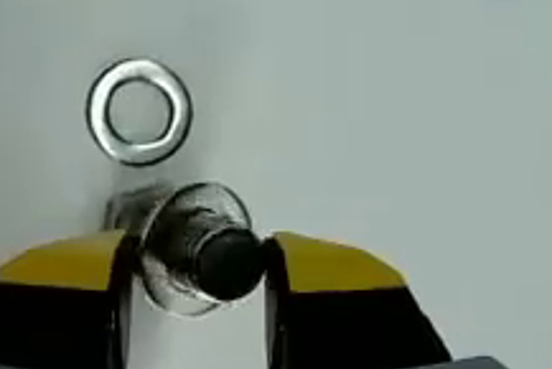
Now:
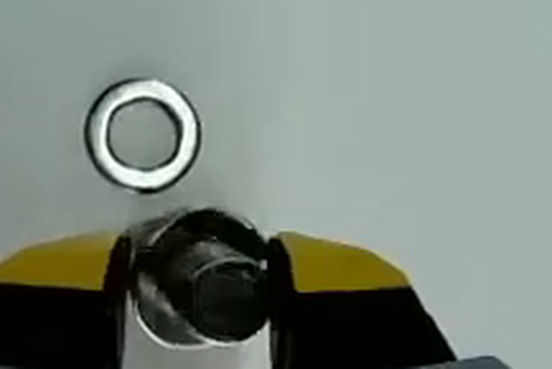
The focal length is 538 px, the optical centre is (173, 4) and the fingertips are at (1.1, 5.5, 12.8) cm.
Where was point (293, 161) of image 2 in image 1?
[274, 155]
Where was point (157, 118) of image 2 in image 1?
[153, 97]
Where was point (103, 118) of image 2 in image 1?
[103, 91]
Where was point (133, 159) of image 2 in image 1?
[128, 133]
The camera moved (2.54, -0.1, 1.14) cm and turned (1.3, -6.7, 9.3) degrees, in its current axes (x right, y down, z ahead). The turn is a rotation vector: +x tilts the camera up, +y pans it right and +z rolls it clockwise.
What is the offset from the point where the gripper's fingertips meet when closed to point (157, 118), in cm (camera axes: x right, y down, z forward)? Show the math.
Same point in image 1: (153, 97)
Lens distortion: small
With the camera's turn undone = (153, 97) rotated by (-1.3, 6.7, -9.3) degrees = (232, 107)
Shift in x = 232 − 157 = 75 px
Pixels from centre = 232 − 173 = 59 px
Depth = (focal length × move right − pixels from centre × move ahead) / shift = (538 × 2.54 − 59 × 1.14) / 75 = (1366.52 − 67.26) / 75 = 1299.26 / 75 = 17.3 cm
Right of the camera = (x − centre x) × depth / focal length = (157 − 173) × 17.3 / 538 = -0.5 cm
Down from the camera = (y − centre y) × depth / focal length = (118 − 4) × 17.3 / 538 = 3.7 cm
Offset = (right, down, depth) − fingertips = (-0.5, 3.7, 17.3) − (1.1, 5.5, 12.8) = (-1.6, -1.8, 4.5) cm
Between the fingers? no
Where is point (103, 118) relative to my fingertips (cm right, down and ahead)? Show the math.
Same point in image 1: (103, 91)
Lens distortion: small
With the camera's turn undone = (103, 91) rotated by (-1.3, 6.7, -9.3) degrees = (182, 108)
Shift in x = 182 − 103 = 79 px
Pixels from centre = 182 − 173 = 9 px
Depth = (focal length × move right − pixels from centre × move ahead) / shift = (538 × 2.54 − 9 × 1.14) / 79 = (1366.52 − 10.26) / 79 = 1356.26 / 79 = 17.2 cm
Right of the camera = (x − centre x) × depth / focal length = (103 − 173) × 17.2 / 538 = -2.2 cm
Down from the camera = (y − centre y) × depth / focal length = (118 − 4) × 17.2 / 538 = 3.6 cm
Offset = (right, down, depth) − fingertips = (-2.2, 3.6, 17.2) − (1.1, 5.5, 12.8) = (-3.3, -1.9, 4.4) cm
Between the fingers? no
